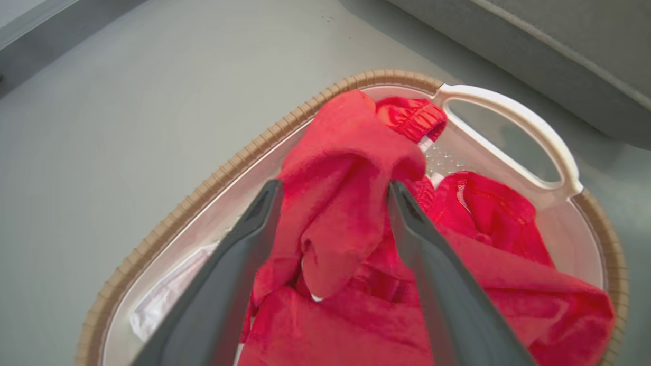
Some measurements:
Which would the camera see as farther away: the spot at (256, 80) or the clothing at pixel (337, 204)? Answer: spot at (256, 80)
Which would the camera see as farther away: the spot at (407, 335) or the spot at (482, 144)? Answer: spot at (482, 144)
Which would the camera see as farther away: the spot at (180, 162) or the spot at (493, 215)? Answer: spot at (180, 162)
